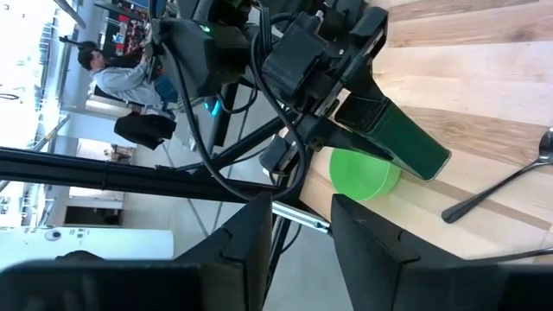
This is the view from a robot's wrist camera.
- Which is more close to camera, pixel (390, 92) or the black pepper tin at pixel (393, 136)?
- the black pepper tin at pixel (393, 136)
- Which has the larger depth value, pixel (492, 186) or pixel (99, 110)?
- pixel (99, 110)
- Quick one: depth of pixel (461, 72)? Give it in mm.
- 363 millimetres
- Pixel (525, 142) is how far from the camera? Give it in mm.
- 296 millimetres
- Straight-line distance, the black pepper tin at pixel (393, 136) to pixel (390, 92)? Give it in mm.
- 274 millimetres
